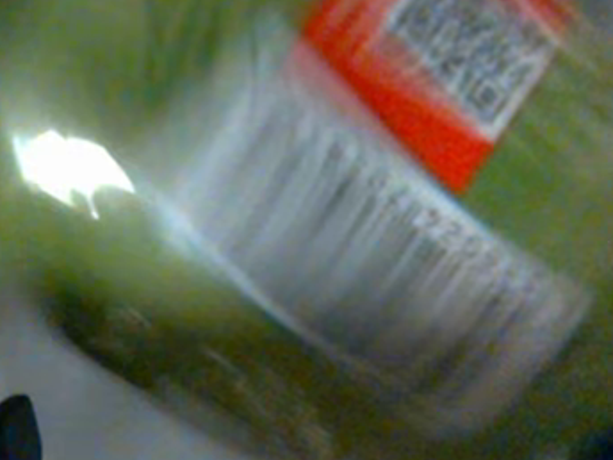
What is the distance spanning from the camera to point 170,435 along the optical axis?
0.117 meters

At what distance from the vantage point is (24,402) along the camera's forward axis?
0.090 m

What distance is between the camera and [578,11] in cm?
10.5

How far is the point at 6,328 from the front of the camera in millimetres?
111

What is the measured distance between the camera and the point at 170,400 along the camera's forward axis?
0.114 meters

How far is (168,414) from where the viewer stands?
11.6cm

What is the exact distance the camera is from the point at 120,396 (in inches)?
4.54

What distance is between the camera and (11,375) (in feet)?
0.371
